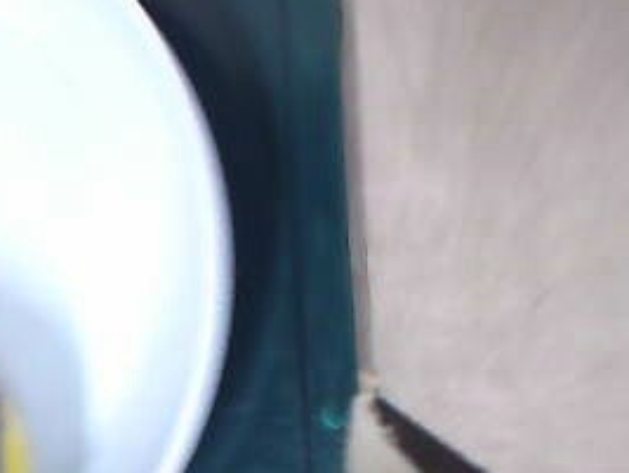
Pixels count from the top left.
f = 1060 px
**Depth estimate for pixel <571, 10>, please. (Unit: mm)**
241 millimeters

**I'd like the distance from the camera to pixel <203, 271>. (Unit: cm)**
23.0 centimeters

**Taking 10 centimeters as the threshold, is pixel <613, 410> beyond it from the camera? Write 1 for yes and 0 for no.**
1

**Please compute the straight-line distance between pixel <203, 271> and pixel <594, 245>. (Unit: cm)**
8.5 centimeters

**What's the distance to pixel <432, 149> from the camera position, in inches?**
9.7 inches

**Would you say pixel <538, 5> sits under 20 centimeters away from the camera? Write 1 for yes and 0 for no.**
0

